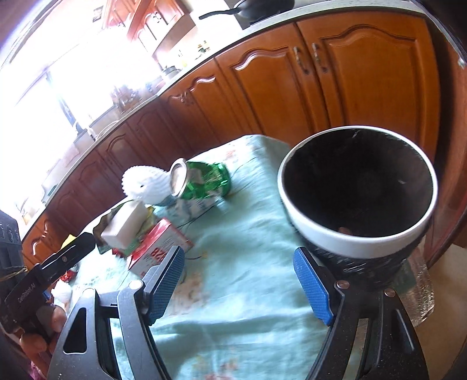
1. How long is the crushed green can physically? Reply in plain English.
Approximately 8.7 cm.
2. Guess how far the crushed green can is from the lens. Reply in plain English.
The crushed green can sits about 23.2 cm away.
